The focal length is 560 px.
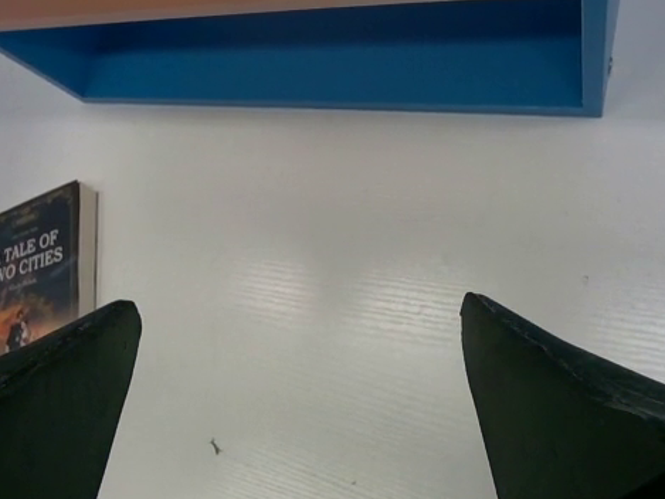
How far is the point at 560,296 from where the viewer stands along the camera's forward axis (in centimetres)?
35.4

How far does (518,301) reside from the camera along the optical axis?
363 mm

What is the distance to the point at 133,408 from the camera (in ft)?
1.523

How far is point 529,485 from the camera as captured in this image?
103 millimetres

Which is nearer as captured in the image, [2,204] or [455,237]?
[455,237]

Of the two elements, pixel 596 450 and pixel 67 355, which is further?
pixel 67 355

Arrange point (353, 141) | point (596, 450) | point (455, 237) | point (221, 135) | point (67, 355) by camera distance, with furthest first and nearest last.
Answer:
point (221, 135), point (353, 141), point (455, 237), point (67, 355), point (596, 450)

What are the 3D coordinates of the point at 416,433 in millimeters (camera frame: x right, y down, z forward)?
(55, 120, 370)

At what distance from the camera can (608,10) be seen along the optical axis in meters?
0.276

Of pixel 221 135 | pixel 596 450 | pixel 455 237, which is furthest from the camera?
pixel 221 135

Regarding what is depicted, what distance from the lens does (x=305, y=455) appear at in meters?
0.396

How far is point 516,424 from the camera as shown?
0.360ft

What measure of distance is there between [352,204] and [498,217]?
4.28 inches

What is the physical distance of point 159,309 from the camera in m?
0.479

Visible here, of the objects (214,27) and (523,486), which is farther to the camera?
(214,27)

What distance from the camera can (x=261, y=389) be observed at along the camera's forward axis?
0.422m

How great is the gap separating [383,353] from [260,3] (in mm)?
240

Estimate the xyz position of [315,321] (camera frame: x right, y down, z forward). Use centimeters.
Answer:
(-1.3, 5.3, 41.8)

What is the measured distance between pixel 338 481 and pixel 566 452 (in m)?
0.322

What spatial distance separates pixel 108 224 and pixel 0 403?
1.567 feet

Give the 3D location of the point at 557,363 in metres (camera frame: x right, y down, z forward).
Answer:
(0.038, 0.019, 0.096)

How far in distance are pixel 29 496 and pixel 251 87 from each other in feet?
1.427

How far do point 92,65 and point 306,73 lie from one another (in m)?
0.258
